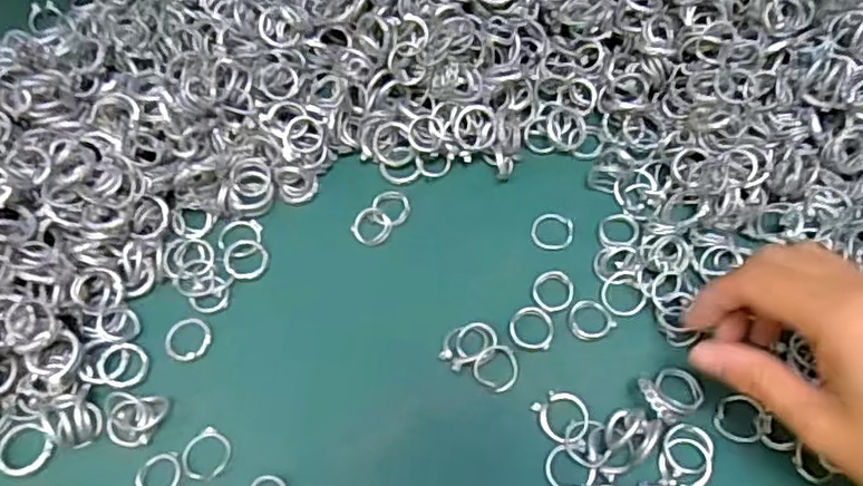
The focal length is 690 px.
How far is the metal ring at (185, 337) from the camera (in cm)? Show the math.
Edge pixels: (164, 339), (212, 339)
Actual span ≈ 2.4 cm
Span in pixels = 212 − 164 = 48 px
Distance = focal length × actual span / span in pixels = 690 × 2.4 / 48 = 34.5 cm
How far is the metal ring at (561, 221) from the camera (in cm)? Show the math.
Edge pixels: (530, 231), (574, 231)
Actual span ≈ 2.2 cm
Span in pixels = 574 − 530 = 44 px
Distance = focal length × actual span / span in pixels = 690 × 2.2 / 44 = 34.5 cm
